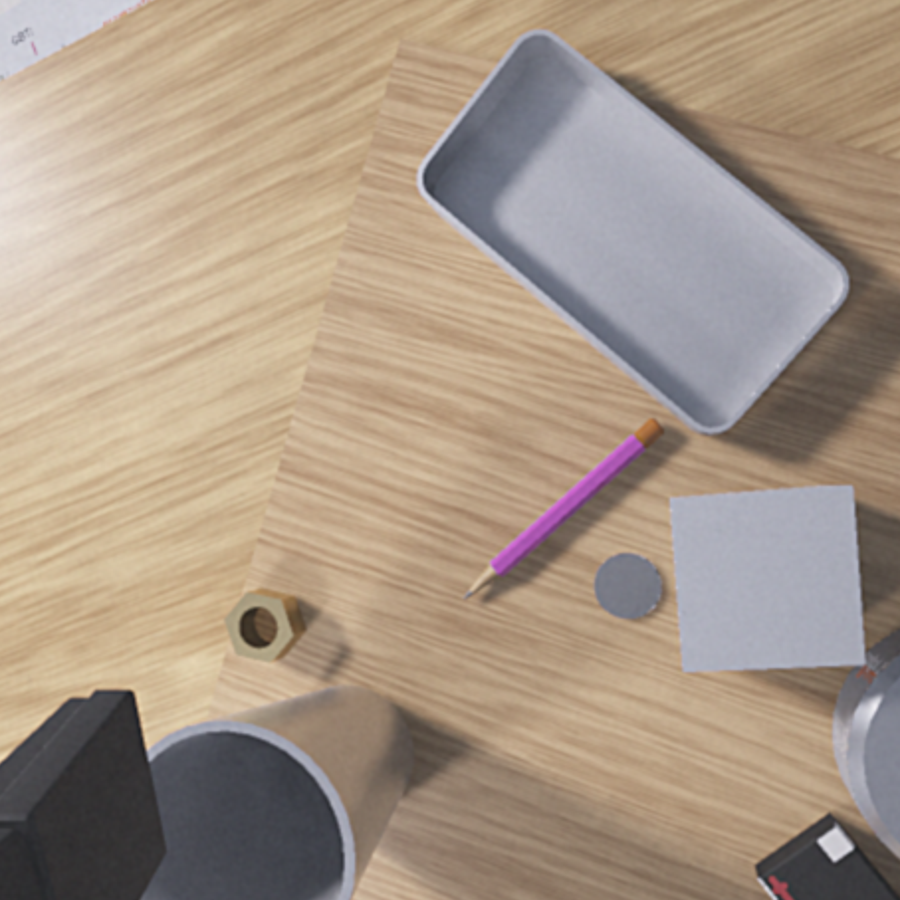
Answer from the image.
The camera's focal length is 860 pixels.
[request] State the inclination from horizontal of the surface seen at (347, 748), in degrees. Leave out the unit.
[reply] 83
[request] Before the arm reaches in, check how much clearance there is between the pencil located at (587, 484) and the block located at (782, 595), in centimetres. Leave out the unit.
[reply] 1.9
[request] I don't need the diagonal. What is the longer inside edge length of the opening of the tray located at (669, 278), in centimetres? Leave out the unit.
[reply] 14.3
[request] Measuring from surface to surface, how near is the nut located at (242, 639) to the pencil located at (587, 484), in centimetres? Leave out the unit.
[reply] 6.7
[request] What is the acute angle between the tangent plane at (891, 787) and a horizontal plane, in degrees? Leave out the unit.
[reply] 0
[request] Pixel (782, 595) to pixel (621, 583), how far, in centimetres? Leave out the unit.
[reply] 7.3
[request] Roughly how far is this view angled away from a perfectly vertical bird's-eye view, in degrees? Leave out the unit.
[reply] 15
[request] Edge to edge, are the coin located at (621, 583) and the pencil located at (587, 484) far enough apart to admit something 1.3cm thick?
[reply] Yep
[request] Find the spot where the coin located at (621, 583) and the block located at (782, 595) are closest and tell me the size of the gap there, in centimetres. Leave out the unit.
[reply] 0.5
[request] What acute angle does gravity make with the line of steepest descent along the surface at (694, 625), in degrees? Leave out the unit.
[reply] 90
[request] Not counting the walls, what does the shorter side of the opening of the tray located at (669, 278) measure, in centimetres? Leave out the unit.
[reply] 6.8
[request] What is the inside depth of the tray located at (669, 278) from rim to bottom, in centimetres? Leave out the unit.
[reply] 1.7
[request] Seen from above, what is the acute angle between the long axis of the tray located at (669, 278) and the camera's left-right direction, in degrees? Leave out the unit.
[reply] 41
